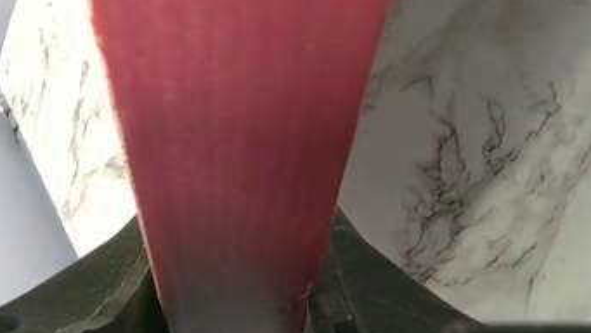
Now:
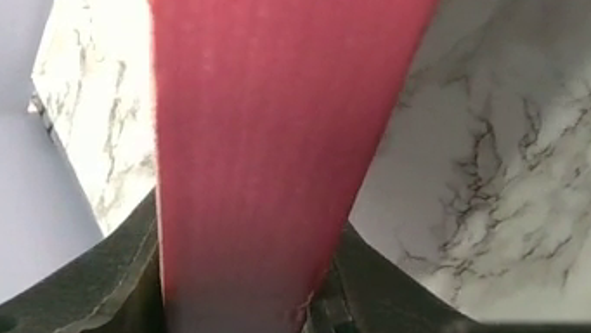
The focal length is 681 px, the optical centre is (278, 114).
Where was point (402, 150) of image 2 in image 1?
[366, 153]
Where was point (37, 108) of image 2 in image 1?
[2, 107]
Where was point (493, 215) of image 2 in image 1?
[457, 222]
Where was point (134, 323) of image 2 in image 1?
on the gripper
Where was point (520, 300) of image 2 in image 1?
[485, 310]
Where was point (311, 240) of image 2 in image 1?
on the gripper
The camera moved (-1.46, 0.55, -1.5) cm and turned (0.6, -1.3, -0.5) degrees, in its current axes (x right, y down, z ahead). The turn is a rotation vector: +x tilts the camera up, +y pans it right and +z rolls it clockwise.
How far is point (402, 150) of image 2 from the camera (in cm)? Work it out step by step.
Same point in image 1: (366, 153)
Lens distortion: small
With the camera's turn undone = (366, 153) rotated by (-0.6, 1.3, 0.5) degrees = (381, 161)
Shift in x = 381 - 402 = -21 px
Pixels from centre = 381 - 278 = 103 px
Depth = (focal length * move right - pixels from centre * move ahead) / shift = (681 * (-1.46) - 103 * (-1.5)) / (-21) = (-994.26 - (-154.5)) / (-21) = -839.76 / (-21) = 40.0 cm
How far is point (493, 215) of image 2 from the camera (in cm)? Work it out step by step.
Same point in image 1: (457, 222)
Lens distortion: small
With the camera's turn undone = (457, 222) rotated by (-0.6, 1.3, 0.5) degrees = (473, 232)
Shift in x = 473 - 493 = -20 px
Pixels from centre = 473 - 278 = 195 px
Depth = (focal length * move right - pixels from centre * move ahead) / shift = (681 * (-1.46) - 195 * (-1.5)) / (-20) = (-994.26 - (-292.5)) / (-20) = -701.76 / (-20) = 35.1 cm
